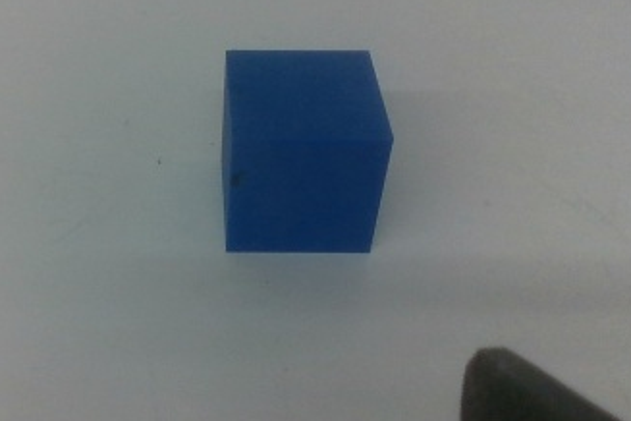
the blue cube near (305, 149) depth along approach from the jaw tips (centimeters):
14.4
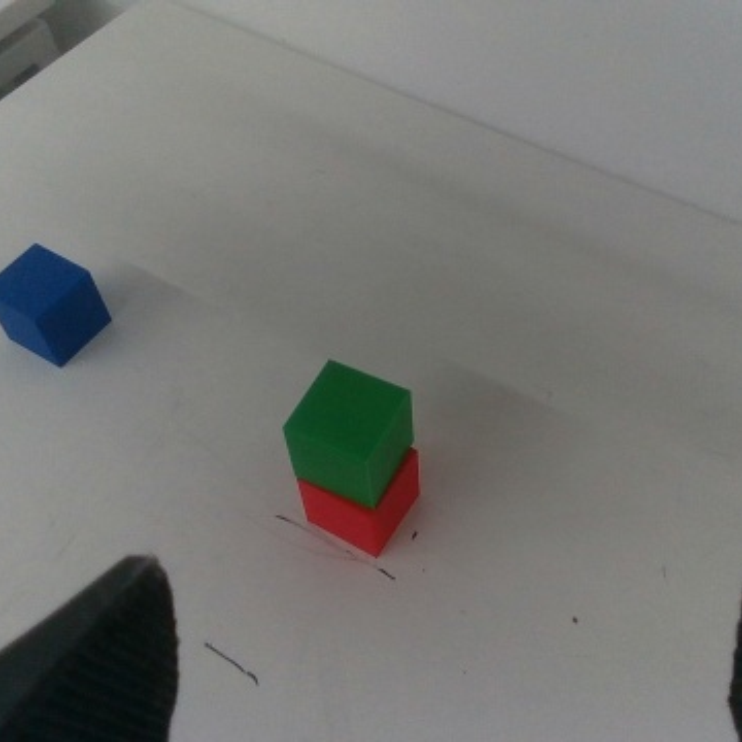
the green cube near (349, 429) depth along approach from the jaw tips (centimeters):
33.1
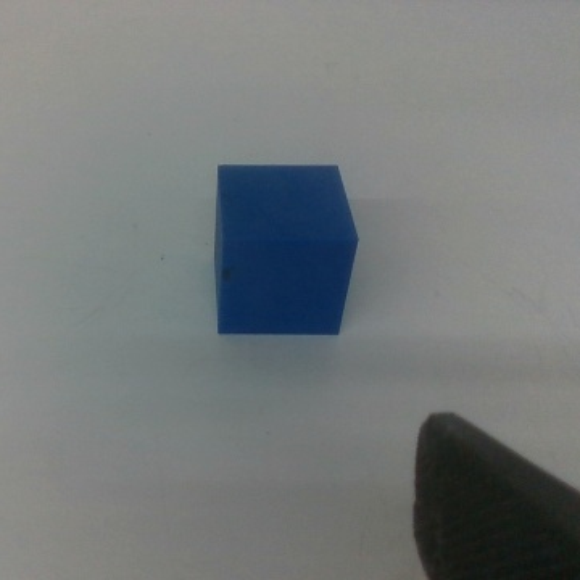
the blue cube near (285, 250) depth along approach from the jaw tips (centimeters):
14.4
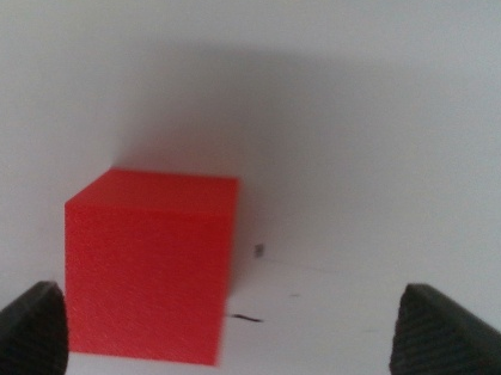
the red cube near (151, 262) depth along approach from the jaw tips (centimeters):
3.5
